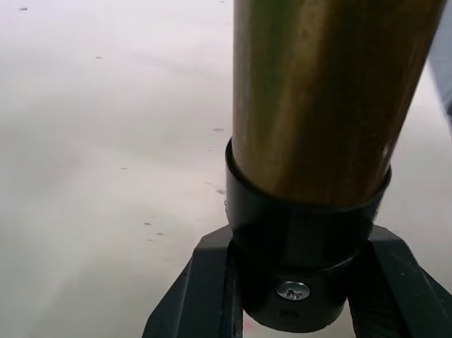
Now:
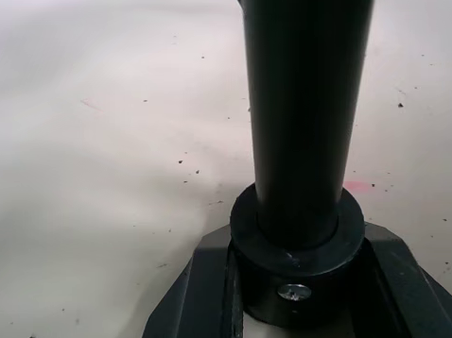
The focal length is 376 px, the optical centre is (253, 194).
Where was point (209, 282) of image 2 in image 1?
on the gripper
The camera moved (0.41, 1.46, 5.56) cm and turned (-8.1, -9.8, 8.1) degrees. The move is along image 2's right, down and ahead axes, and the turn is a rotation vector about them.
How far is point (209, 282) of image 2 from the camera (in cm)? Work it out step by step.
Match in image 1: it moves with the camera, so can't triangulate
Estimated depth: about 6.8 cm
